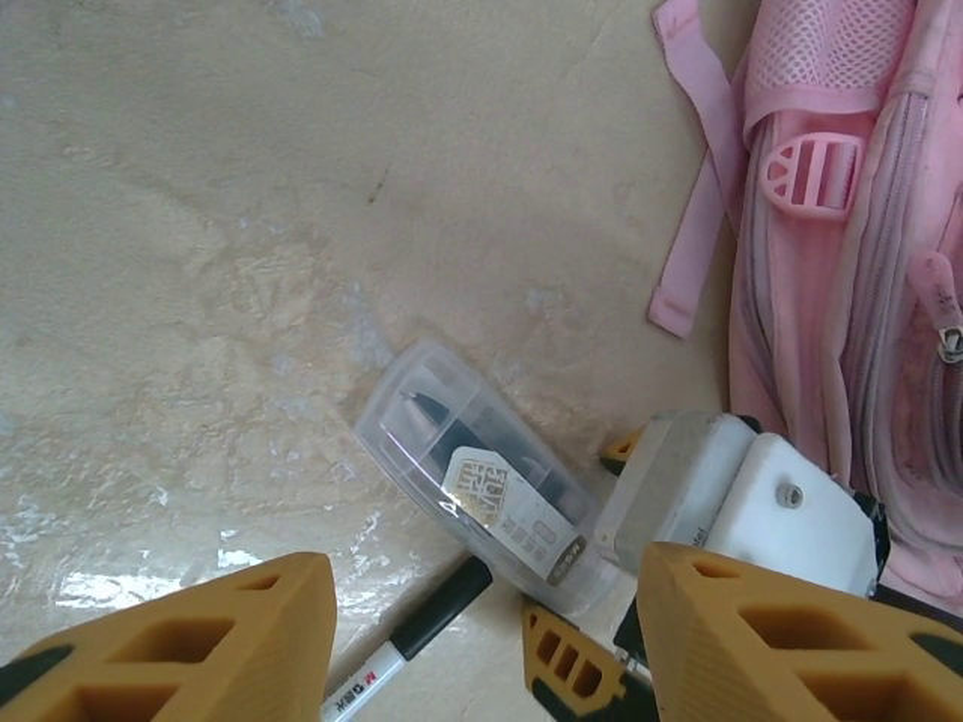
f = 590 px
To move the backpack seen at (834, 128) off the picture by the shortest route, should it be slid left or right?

Right.

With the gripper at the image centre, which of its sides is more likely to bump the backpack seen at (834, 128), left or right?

Right.

